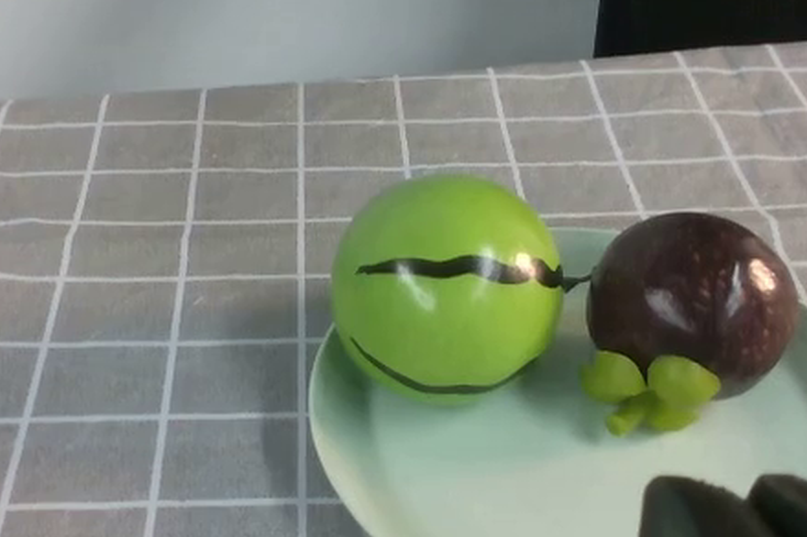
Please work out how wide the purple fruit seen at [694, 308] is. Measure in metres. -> 0.066m.
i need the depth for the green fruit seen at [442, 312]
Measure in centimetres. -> 35.8cm.
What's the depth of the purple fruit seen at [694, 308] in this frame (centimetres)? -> 35.6cm.
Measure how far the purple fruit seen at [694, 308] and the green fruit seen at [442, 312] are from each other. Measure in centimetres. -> 8.0cm.
